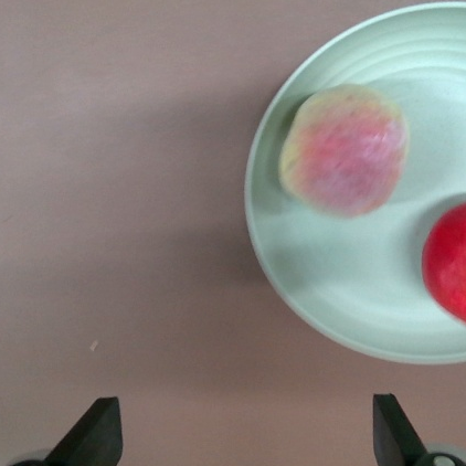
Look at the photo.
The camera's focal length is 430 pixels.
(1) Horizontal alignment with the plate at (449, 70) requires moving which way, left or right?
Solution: right
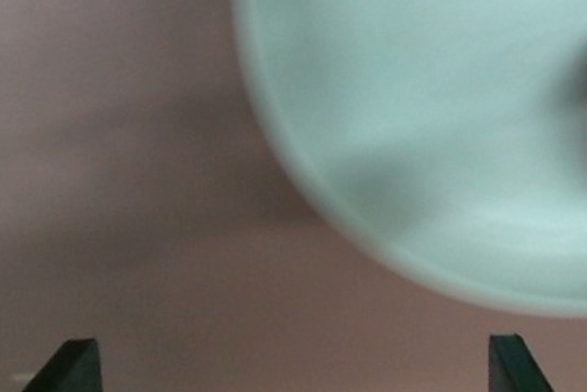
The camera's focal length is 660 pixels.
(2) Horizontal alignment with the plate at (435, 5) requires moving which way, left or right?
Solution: right
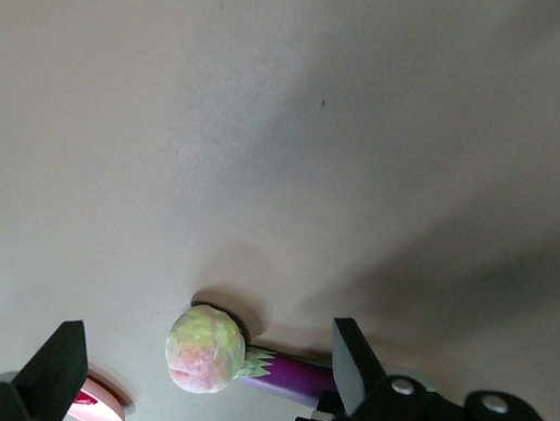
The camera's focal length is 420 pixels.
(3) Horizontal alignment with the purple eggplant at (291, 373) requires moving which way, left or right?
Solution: right
